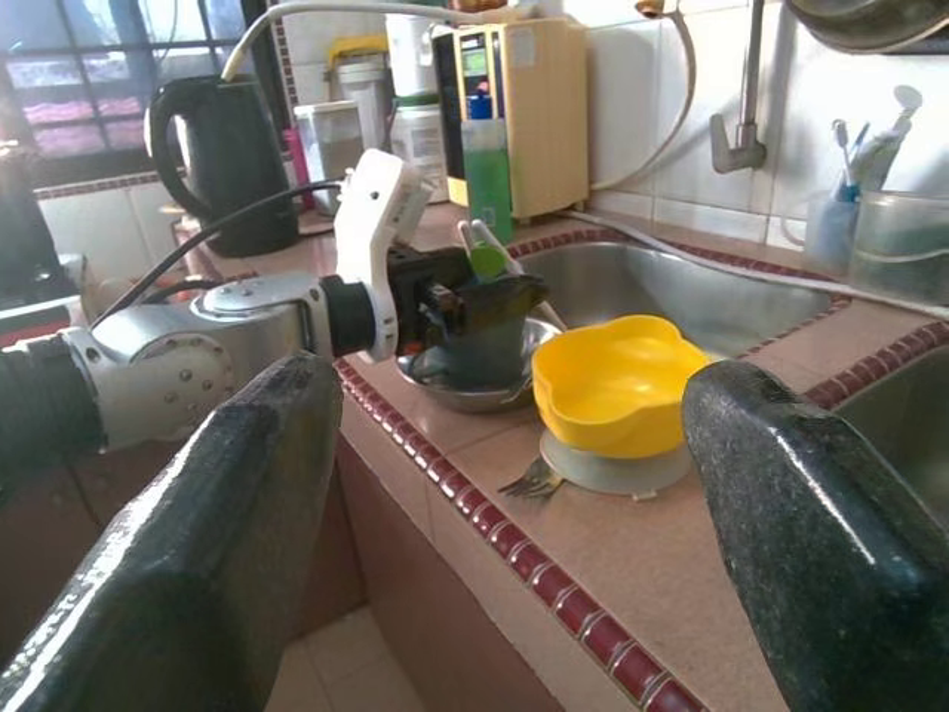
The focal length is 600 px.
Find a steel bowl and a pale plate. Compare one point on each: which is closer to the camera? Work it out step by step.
Steel bowl: at (478, 383), depth ~ 43.7 cm
Pale plate: at (611, 466), depth ~ 34.6 cm
Compare the depths: 34.6 < 43.7
Closer: pale plate
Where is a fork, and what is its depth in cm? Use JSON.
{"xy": [531, 478], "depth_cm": 37.6}
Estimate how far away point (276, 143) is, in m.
0.95
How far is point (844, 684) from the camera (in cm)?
6.2
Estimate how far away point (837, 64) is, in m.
0.64
